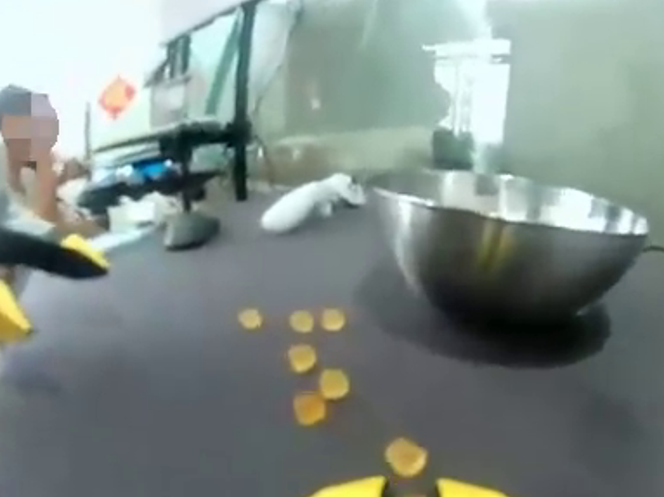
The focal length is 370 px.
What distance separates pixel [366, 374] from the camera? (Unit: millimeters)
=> 184 millimeters
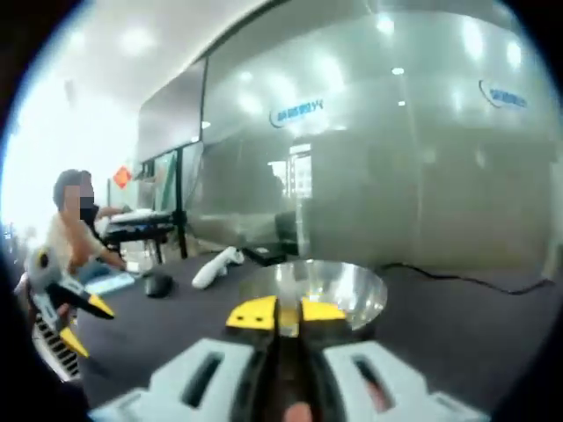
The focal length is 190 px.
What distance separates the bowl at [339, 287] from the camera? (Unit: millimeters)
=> 278 millimeters
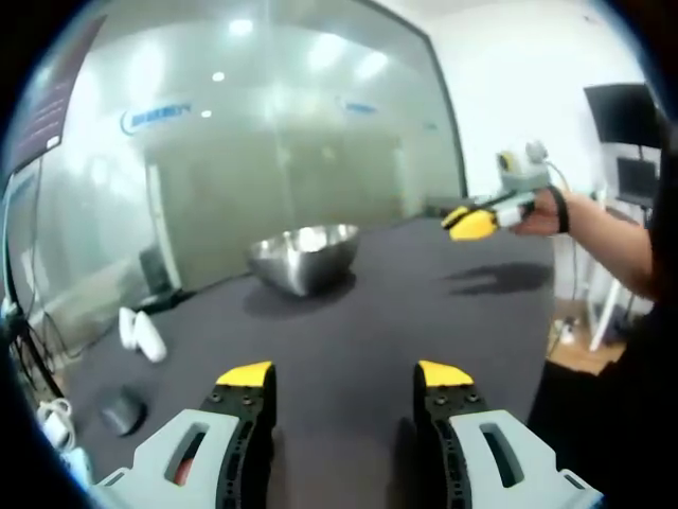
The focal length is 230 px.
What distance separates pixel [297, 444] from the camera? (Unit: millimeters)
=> 115 millimeters
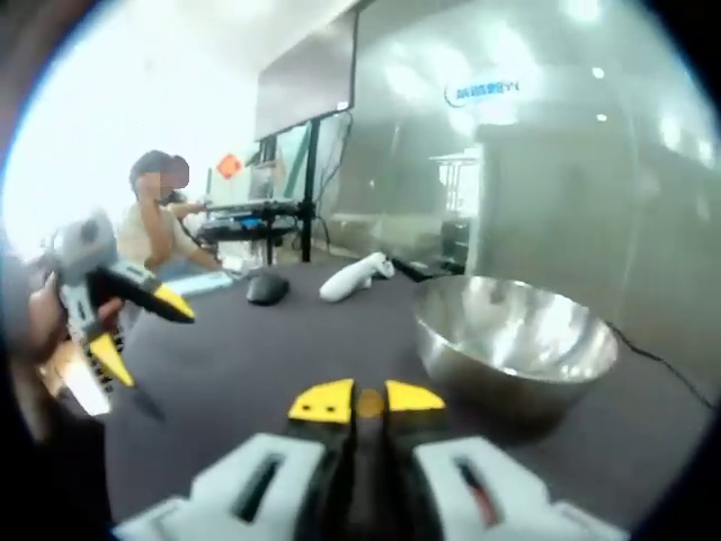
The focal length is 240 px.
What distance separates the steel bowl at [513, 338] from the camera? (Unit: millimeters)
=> 214 millimeters
